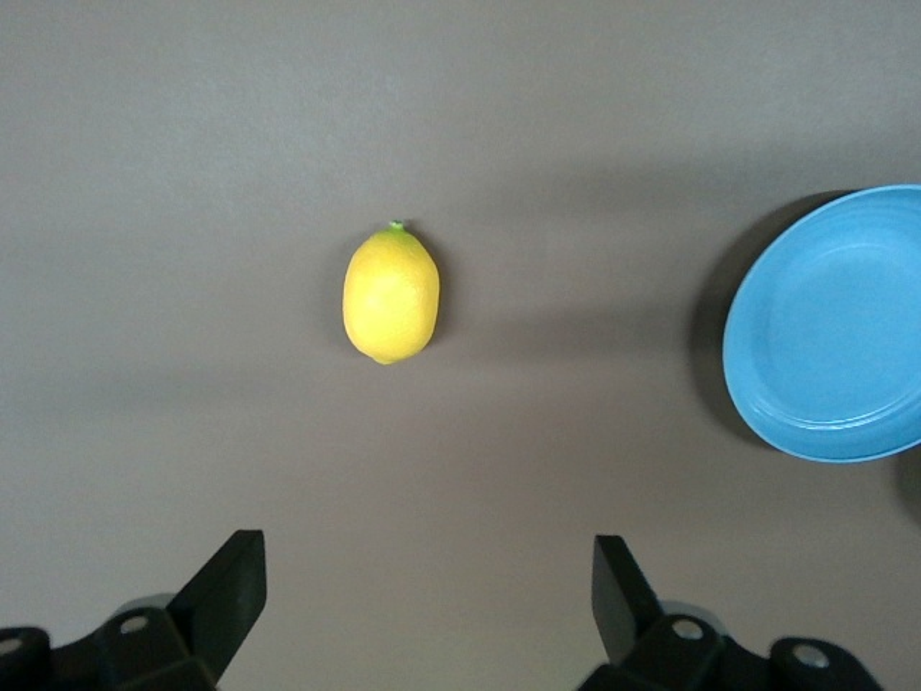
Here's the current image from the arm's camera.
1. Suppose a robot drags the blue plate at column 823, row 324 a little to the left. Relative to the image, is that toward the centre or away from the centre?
toward the centre
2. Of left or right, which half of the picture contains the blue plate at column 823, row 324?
right
